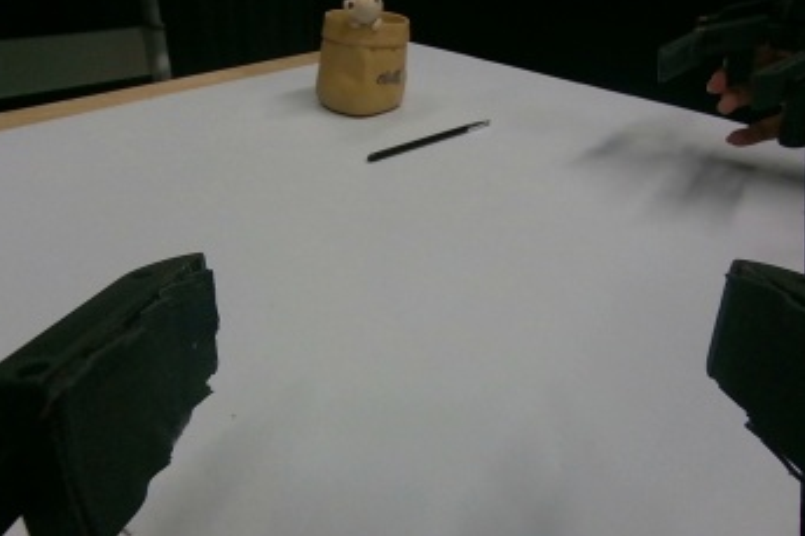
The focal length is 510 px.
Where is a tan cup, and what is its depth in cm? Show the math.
Position in the image: (363, 52)
Opposite edges: (359, 116), (364, 27)
Size in pixels = √((364 − 359)² + (116 − 27)²) = 89 px
Physical size ≈ 7.2 cm
Distance from the camera = focal length × physical size / size in pixels = 510 × 7.2 / 89 = 41.3 cm
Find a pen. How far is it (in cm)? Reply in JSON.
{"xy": [471, 127], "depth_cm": 46.3}
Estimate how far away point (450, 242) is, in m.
0.30
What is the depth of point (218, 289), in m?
0.24
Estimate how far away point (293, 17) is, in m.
2.67
